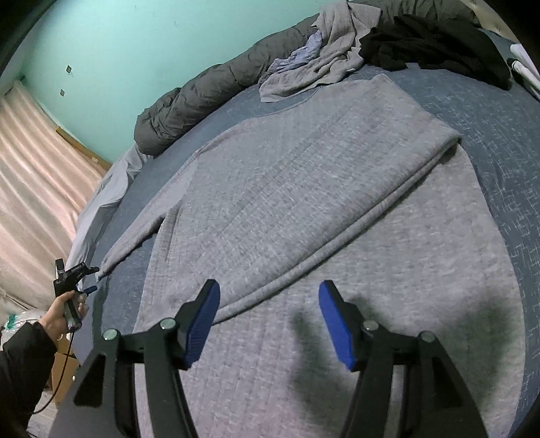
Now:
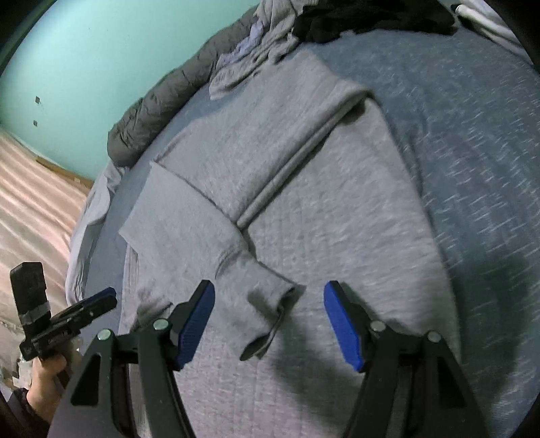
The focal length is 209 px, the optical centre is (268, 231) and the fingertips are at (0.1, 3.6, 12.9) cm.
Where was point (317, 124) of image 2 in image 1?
[427, 158]
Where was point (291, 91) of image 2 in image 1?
[379, 114]
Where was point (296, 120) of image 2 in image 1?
[393, 147]
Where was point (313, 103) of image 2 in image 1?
[409, 134]
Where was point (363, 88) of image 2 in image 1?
[458, 132]
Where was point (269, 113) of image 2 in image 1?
[360, 131]
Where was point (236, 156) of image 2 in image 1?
[323, 167]
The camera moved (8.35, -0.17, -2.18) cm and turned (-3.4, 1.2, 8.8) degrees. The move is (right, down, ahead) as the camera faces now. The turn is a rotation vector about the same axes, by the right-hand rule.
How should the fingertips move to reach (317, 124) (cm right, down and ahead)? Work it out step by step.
Match in image 1: (427, 158)
Lens distortion: too large to triangulate
Depth by eye: about 16.4 cm
Right of the camera: about 4.3 cm
Down from the camera: about -9.5 cm
From the fingertips = (right, down, depth) - fingertips = (4.3, -9.5, 16.4) - (0.1, 3.6, 12.9) = (4.2, -13.1, 3.5) cm
Between the fingers? no
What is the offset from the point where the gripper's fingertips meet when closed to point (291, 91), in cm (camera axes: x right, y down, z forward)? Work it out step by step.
Match in image 1: (379, 114)
Lens distortion: too large to triangulate
Depth by eye: about 21.8 cm
Right of the camera: about 2.9 cm
Down from the camera: about -17.8 cm
From the fingertips = (right, down, depth) - fingertips = (2.9, -17.8, 21.8) - (0.1, 3.6, 12.9) = (2.8, -21.4, 8.9) cm
Between the fingers? no
